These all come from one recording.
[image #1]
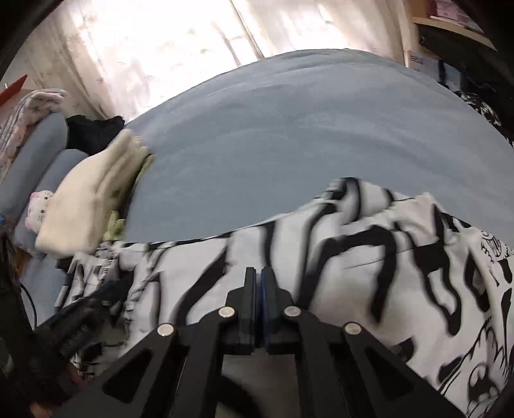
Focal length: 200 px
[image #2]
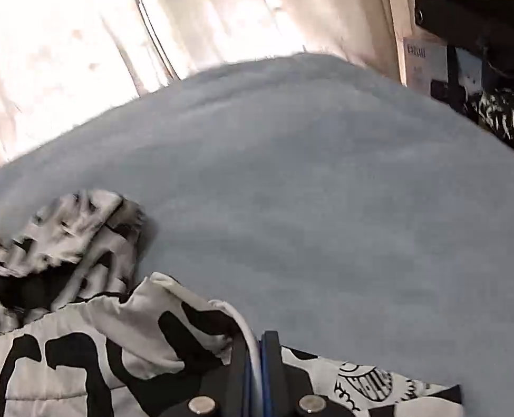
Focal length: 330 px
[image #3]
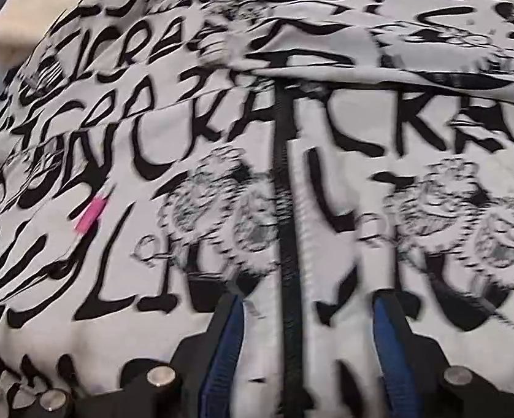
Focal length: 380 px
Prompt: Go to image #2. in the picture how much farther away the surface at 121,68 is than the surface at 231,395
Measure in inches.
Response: 37.0 inches

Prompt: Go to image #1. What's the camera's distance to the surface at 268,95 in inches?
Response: 16.1 inches

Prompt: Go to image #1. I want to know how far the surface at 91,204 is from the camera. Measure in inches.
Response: 9.7 inches

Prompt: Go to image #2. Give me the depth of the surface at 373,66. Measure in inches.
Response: 38.5 inches

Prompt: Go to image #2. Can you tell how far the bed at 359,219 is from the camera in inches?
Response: 11.9 inches

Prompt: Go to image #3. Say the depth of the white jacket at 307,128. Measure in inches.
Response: 9.9 inches

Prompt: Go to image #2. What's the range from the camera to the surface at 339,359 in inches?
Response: 7.6 inches

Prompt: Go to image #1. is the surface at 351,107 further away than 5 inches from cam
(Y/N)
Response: Y

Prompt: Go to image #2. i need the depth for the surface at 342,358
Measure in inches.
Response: 7.6 inches

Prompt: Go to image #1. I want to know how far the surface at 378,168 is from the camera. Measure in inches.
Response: 7.6 inches

